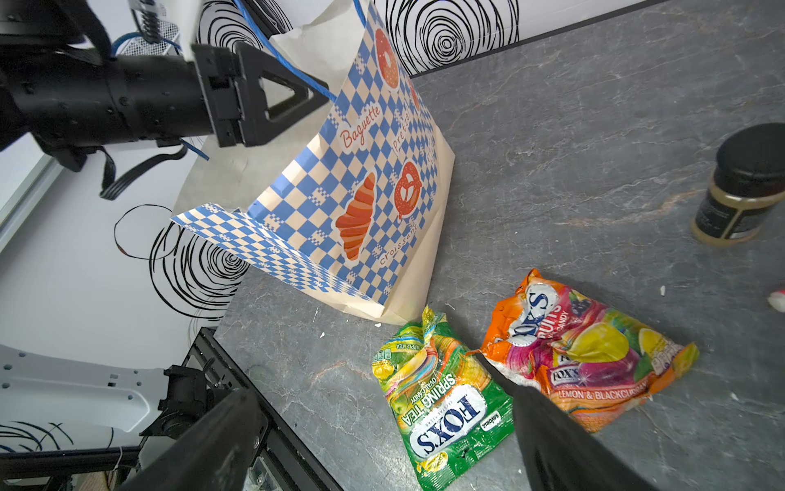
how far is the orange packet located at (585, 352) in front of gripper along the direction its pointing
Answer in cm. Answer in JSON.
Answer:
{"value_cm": 9.8}
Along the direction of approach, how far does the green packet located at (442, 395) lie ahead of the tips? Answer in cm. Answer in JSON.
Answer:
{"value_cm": 13.1}
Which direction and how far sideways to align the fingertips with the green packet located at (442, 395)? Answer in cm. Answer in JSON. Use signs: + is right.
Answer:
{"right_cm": 6.5}
